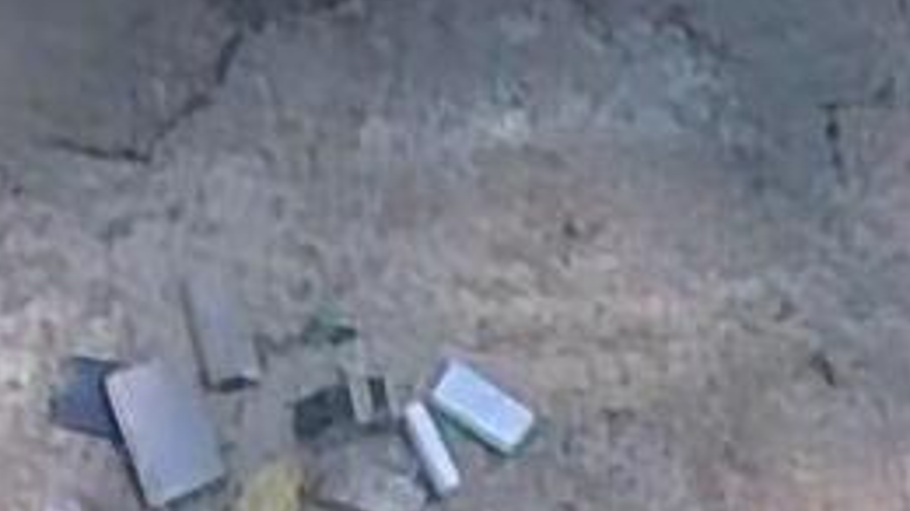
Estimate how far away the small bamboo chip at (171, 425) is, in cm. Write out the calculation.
Edge pixels: (136, 362), (189, 498)
Real span ≈ 4.8 cm
Span in the image = √((189 − 136)² + (498 − 362)²) = 146 px
Focal length ≈ 2100 px
Distance = focal length × real span ÷ span in the image = 2100 × 4.8 ÷ 146 = 69.0 cm
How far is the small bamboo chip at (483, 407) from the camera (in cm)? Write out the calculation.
Edge pixels: (437, 376), (528, 438)
Real span ≈ 3.7 cm
Span in the image = √((528 − 437)² + (438 − 376)²) = 110 px
Distance = focal length × real span ÷ span in the image = 2100 × 3.7 ÷ 110 = 70.6 cm
